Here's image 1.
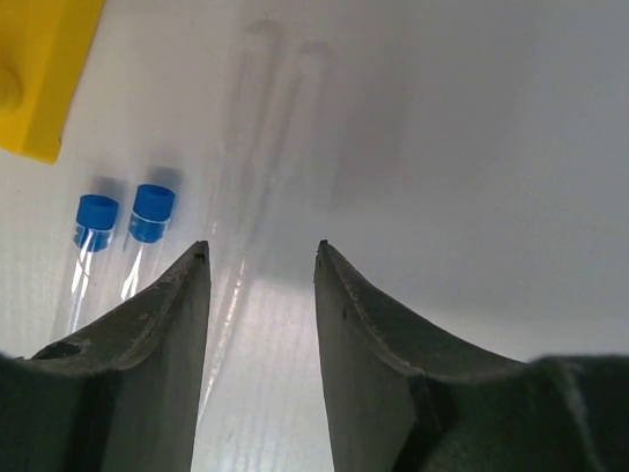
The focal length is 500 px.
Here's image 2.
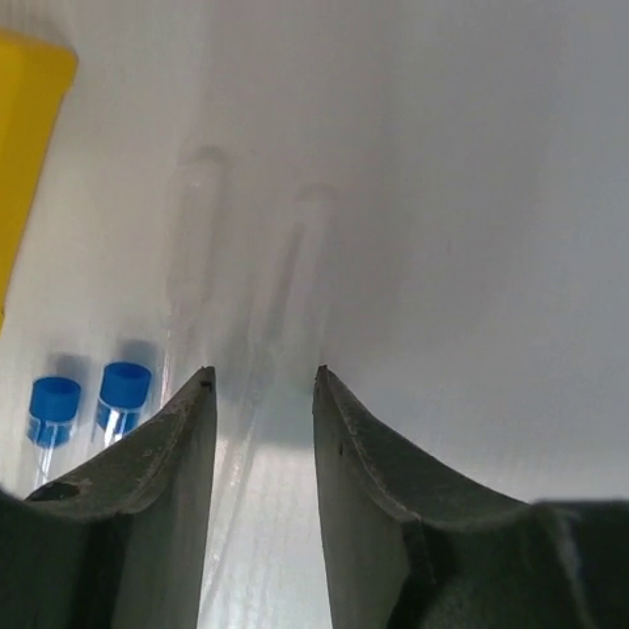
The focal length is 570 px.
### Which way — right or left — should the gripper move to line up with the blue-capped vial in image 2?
Left

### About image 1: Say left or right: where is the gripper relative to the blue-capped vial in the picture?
Right

